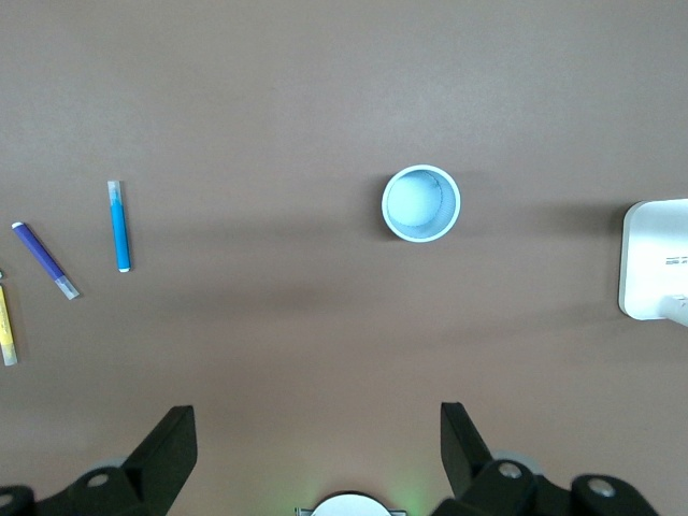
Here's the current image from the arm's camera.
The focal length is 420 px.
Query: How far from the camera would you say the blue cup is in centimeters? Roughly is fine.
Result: 57
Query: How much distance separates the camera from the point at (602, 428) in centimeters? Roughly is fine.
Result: 64
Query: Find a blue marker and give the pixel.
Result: (118, 226)
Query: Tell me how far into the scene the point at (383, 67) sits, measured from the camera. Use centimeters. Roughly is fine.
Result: 54
